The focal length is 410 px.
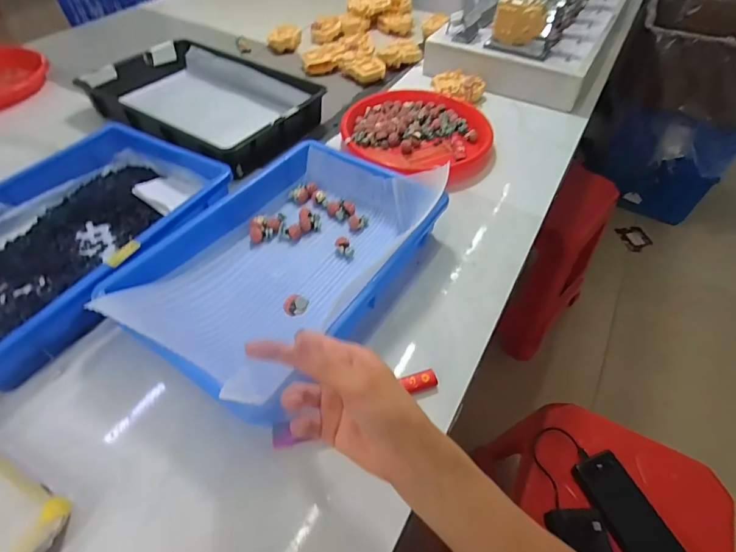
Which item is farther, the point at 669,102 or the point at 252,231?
the point at 669,102

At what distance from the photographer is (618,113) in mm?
1587

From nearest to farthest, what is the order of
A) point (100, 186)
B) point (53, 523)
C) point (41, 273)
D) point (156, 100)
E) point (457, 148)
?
point (53, 523) → point (41, 273) → point (100, 186) → point (457, 148) → point (156, 100)

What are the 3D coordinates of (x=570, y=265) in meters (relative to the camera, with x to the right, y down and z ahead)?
(0.583, -0.031, 1.179)

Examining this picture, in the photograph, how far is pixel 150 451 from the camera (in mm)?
381

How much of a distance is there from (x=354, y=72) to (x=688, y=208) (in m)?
1.538

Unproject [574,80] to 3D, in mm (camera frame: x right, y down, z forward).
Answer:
(387, -367, 768)

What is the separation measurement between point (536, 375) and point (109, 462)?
3.842 feet

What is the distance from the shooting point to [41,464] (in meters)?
0.363

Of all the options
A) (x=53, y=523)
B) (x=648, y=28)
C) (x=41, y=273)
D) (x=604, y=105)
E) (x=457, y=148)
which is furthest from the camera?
(x=604, y=105)

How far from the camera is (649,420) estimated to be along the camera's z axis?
1.263 meters

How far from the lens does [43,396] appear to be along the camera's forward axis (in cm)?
41.2

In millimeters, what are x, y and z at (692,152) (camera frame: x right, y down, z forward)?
(1128, -431, 1423)

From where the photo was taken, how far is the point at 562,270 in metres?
1.176

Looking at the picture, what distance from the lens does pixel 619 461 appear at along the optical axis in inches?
25.52

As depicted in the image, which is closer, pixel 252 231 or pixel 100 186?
pixel 252 231

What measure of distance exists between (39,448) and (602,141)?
78.46 inches

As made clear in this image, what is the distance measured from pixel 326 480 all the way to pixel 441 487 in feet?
0.419

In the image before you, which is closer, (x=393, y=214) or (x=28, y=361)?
(x=28, y=361)

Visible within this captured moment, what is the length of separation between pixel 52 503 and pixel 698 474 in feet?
2.826

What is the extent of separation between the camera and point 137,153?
0.643 metres

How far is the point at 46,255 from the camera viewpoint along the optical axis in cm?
52.6

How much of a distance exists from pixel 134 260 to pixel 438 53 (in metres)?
0.722
